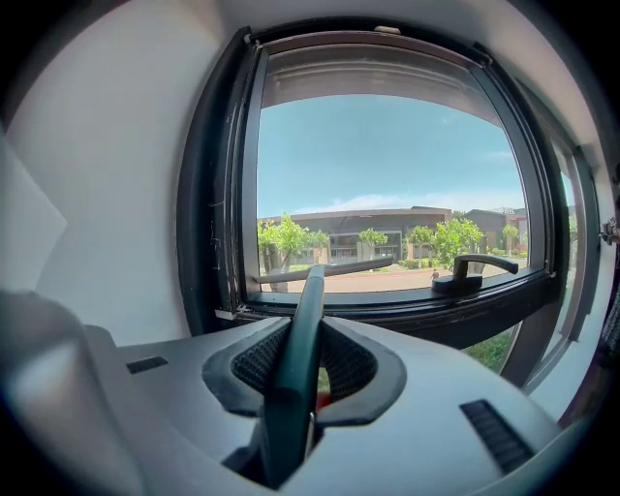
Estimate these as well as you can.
- Estimate the camera's range to the green-black handle at column 295, row 358. Report lengths in millimeters. Just the number.
= 77
- From the camera, how far is the point at column 190, row 135 (millimeters)? Just the number.
= 176
- Where along the depth axis is the point at column 244, row 270, counting from the camera (millimeters)? Just the number.
= 232
- dist the point at column 244, row 270 to the green-black handle at column 295, row 358 (millimeters)? Just the number.
= 185
- Estimate depth: the point at column 208, row 168. Report lengths in millimeters. Just the number.
= 200
- Camera-to-point at column 196, row 172 range (millimeters)? Just the number.
= 181
